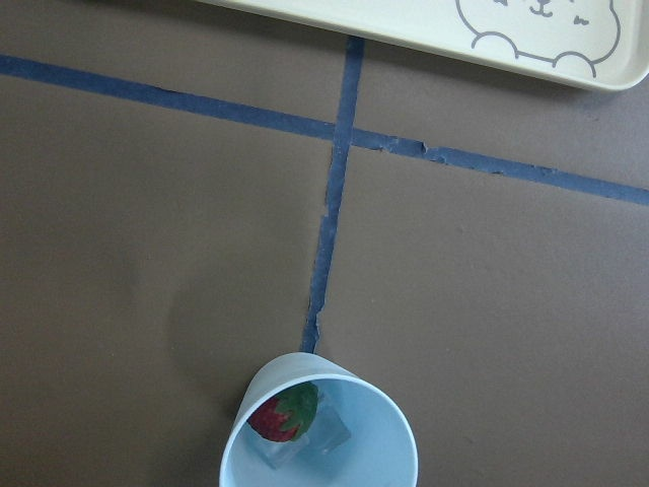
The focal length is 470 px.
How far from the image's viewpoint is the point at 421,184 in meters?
0.273

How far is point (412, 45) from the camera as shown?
26.5 centimetres

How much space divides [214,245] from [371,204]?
0.090m

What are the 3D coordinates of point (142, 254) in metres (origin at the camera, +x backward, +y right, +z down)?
(-0.245, -0.095, 0.004)

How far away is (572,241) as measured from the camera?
0.291m

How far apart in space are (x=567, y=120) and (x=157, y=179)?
244mm

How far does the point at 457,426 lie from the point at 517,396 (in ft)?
0.137

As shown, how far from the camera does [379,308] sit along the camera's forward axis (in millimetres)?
269

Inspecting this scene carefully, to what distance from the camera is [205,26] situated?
250 millimetres

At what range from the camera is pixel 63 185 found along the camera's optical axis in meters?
0.238

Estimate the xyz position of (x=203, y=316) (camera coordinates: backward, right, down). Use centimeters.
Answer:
(-25.1, -6.5, 3.7)

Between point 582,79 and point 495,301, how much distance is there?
14.2cm

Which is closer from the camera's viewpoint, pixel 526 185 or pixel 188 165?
pixel 188 165

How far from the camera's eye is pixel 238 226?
0.254m

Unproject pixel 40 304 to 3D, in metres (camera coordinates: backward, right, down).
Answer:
(-0.236, -0.143, 0.029)

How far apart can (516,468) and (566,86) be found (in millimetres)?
235

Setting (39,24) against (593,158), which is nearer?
(39,24)

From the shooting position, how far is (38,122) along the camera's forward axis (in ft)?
0.773

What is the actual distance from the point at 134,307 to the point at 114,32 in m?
0.142

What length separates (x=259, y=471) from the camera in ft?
0.763
